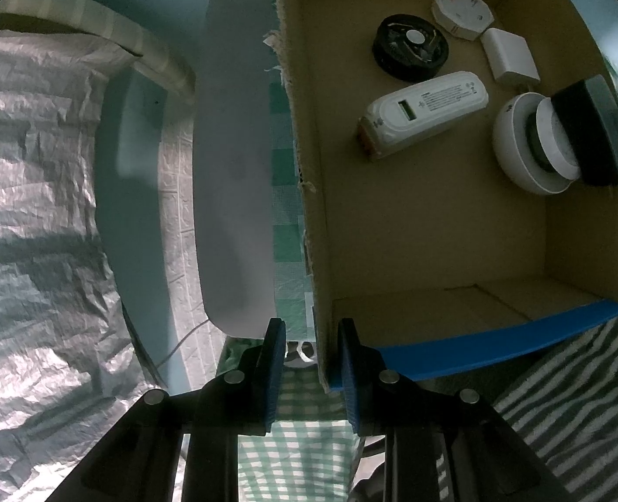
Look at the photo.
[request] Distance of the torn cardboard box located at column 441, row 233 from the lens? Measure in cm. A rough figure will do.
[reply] It's 19 centimetres away.
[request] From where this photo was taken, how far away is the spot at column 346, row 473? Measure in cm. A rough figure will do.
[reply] Estimated at 64 centimetres.
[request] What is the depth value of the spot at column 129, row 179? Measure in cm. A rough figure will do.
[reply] About 40 centimetres from the camera.
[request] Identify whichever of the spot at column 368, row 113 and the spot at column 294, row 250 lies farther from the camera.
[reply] The spot at column 294, row 250 lies farther out.
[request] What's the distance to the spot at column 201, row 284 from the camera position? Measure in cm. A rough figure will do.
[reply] 22 centimetres.
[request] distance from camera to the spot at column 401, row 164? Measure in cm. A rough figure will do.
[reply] I'd estimate 19 centimetres.
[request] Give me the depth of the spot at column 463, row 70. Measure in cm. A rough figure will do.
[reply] About 17 centimetres from the camera.
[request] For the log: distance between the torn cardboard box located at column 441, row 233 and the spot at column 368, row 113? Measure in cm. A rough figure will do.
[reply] Roughly 11 centimetres.
